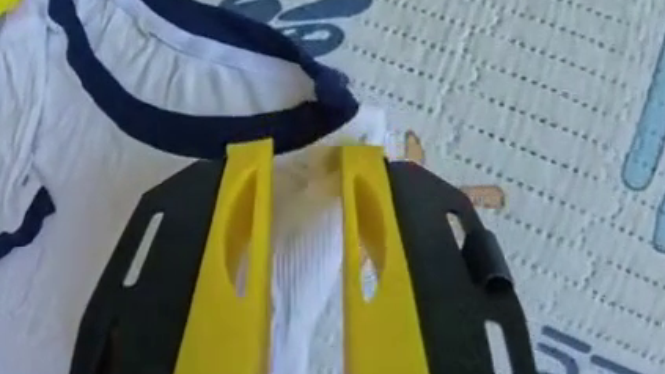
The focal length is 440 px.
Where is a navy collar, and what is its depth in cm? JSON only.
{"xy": [332, 107], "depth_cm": 18.1}
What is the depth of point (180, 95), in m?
0.219
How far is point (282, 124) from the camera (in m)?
0.191
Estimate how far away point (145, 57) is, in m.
0.233
